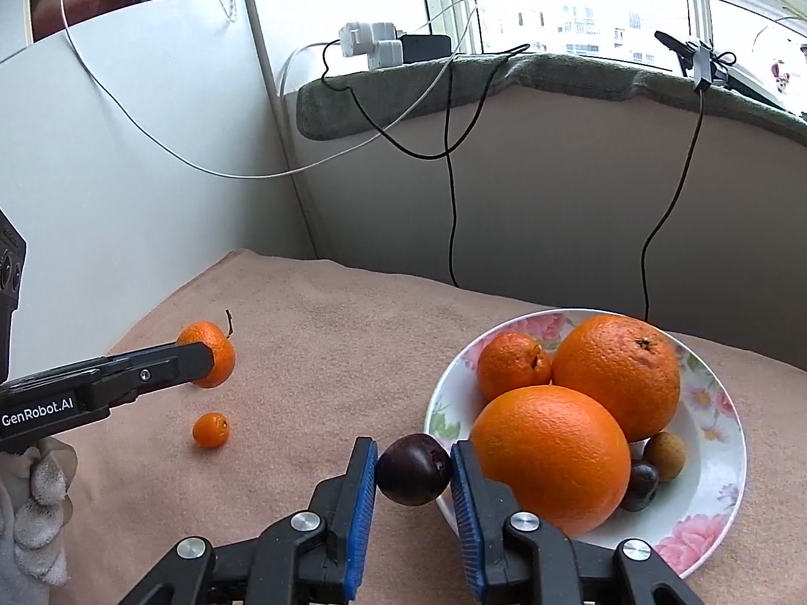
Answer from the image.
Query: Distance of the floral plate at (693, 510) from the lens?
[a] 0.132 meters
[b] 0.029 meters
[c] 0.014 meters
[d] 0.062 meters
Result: [a]
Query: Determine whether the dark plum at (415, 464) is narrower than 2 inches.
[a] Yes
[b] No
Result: [a]
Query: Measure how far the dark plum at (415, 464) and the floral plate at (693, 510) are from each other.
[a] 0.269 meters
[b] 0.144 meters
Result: [b]
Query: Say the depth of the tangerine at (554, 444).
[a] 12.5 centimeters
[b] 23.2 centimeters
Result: [a]
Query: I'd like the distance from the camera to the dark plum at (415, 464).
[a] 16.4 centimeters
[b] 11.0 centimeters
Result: [b]
